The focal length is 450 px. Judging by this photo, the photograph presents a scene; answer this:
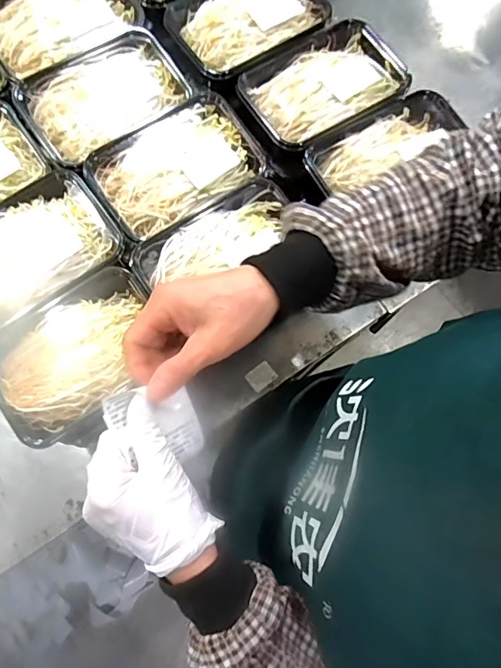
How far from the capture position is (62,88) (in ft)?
1.74

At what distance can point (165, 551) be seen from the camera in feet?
0.89

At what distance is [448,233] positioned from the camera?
368mm

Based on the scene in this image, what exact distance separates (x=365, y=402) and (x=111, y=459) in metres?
0.17

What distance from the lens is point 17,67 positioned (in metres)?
0.54

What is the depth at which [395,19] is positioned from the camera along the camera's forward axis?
2.887 ft

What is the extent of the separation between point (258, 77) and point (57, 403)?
0.44 metres

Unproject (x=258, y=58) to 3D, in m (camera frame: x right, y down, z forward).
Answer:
(0.005, -0.319, 0.575)

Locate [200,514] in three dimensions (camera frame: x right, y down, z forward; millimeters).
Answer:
(-33, 120, 284)

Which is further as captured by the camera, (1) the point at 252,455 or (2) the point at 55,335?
(1) the point at 252,455

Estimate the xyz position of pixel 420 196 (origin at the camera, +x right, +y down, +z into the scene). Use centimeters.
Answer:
(11.9, -9.5, 35.2)

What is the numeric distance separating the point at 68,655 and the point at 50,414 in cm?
117.8

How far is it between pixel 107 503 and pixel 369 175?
44.9cm

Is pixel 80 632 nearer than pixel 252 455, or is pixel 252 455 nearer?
pixel 252 455

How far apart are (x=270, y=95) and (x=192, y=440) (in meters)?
0.43

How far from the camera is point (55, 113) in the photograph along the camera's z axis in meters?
0.52

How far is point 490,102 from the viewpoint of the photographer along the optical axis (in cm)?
86.6

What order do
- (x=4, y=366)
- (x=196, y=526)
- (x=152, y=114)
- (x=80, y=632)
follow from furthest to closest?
(x=80, y=632) → (x=152, y=114) → (x=4, y=366) → (x=196, y=526)

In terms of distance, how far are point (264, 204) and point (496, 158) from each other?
0.23m

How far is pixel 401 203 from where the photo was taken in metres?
0.35

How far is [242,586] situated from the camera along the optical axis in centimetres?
30.1

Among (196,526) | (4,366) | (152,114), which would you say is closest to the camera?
(196,526)

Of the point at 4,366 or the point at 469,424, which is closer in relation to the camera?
the point at 469,424
